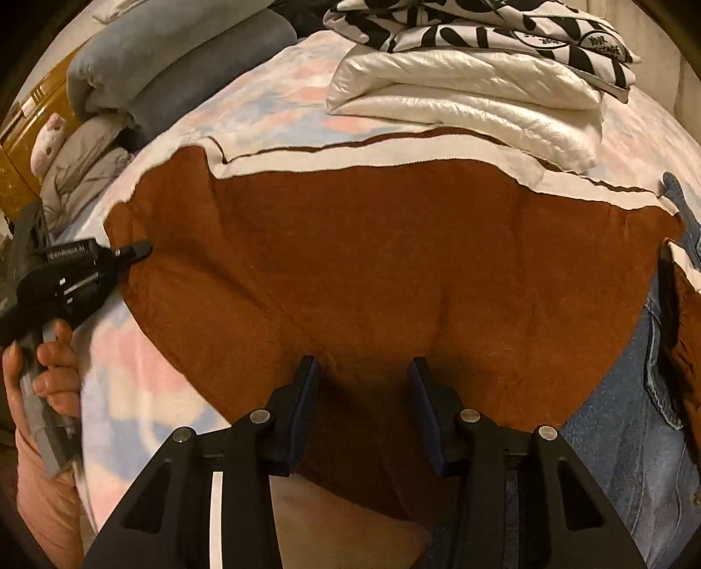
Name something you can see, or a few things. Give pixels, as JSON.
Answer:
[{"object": "pastel blanket", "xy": [145, 363]}, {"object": "brown garment", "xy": [372, 271]}]

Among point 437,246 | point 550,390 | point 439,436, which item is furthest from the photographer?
point 437,246

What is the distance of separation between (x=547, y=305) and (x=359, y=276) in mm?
119

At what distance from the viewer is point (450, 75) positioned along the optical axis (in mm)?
157

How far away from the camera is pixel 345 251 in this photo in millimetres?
170

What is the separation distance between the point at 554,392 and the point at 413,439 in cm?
8.5

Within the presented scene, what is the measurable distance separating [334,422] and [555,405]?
0.406ft

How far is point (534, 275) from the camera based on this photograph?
0.144m

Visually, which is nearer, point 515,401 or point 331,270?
point 515,401

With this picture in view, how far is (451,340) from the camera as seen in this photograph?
0.454 ft

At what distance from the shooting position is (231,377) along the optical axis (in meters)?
0.148

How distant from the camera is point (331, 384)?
138mm

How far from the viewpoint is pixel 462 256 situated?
0.156m

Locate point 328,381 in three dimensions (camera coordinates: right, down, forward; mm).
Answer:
(-16, 45, 139)

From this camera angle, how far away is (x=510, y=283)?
0.145 m

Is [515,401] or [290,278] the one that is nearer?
[515,401]

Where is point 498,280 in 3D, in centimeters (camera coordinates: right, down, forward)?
(8.4, -1.0, 14.7)

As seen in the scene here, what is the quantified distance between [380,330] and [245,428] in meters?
0.092
